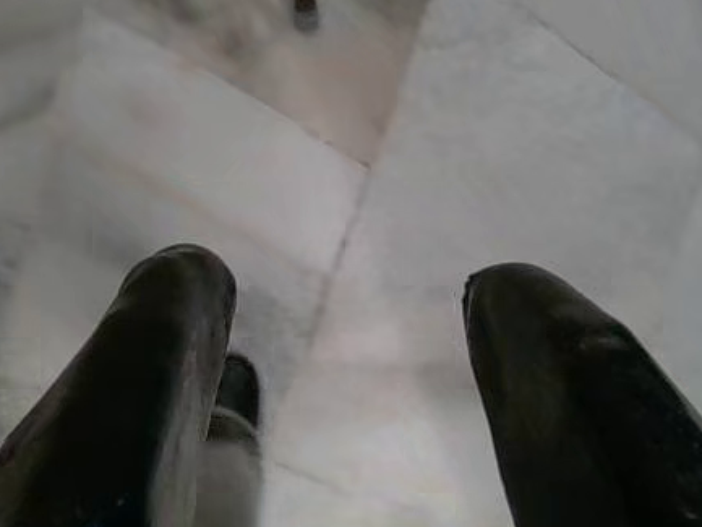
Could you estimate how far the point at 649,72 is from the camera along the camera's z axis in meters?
0.71

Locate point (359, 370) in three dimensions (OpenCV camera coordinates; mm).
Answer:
(6, 108, 665)

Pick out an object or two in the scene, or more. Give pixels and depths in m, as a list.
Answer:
- pale tiled floor (561, 47): 0.696 m

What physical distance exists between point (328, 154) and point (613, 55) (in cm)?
32.2

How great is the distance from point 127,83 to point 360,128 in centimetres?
23.8

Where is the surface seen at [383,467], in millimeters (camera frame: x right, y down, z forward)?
(31, 206, 668)

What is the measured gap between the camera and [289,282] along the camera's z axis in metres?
0.66

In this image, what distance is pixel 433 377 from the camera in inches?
26.58

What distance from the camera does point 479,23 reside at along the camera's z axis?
0.68m

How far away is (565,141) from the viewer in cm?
69.7

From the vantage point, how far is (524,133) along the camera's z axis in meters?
0.69

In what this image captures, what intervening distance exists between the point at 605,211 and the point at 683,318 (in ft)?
0.46

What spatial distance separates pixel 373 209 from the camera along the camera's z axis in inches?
26.24

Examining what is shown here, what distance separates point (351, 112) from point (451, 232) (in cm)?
15.9

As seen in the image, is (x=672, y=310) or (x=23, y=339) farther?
(x=672, y=310)

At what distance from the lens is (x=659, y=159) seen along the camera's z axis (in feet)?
2.34
